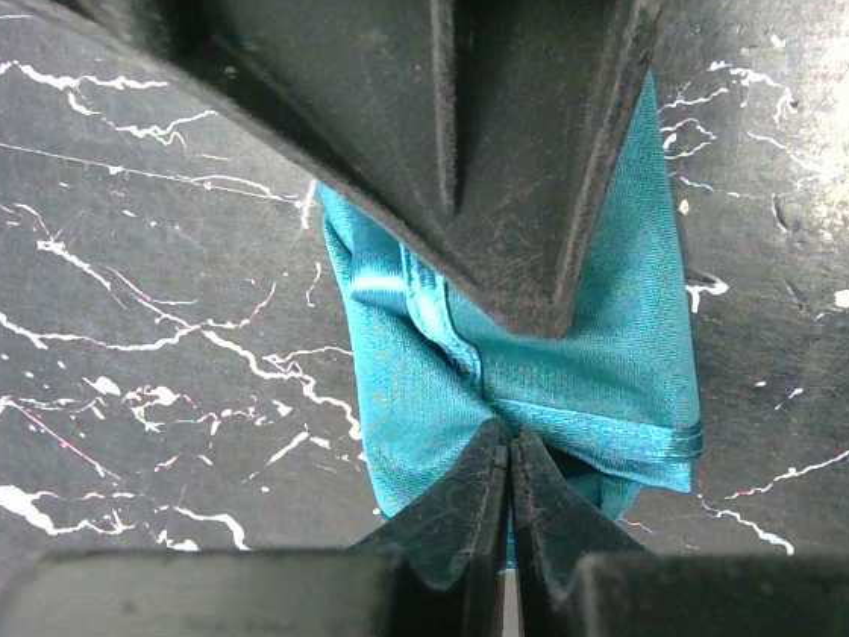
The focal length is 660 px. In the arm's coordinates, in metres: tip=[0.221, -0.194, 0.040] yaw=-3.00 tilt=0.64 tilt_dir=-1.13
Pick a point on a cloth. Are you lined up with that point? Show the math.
Cloth: at (595, 387)
Going straight down, the gripper lands at: (532, 394)
Gap right in the picture ≈ 0.020 m
Gap up in the picture ≈ 0.011 m
Picture right, in the arm's axes = (cos(yaw), sin(yaw)) = (cos(-3.00), sin(-3.00)) = (-0.990, -0.141)
Picture up, in the arm's axes = (-sin(yaw), cos(yaw)) = (0.141, -0.990)
Move = gap right * picture right + gap up * picture up = 0.020 * (-0.990, -0.141) + 0.011 * (0.141, -0.990) = (-0.018, -0.014) m
Goal = tip + move = (0.221, -0.194) + (-0.018, -0.014) = (0.203, -0.208) m
Distance to move = sqrt((-0.018)^2 + (-0.014)^2) = 0.023 m
Lined up (within 0.02 m)? 0.023 >= 0.02, so no
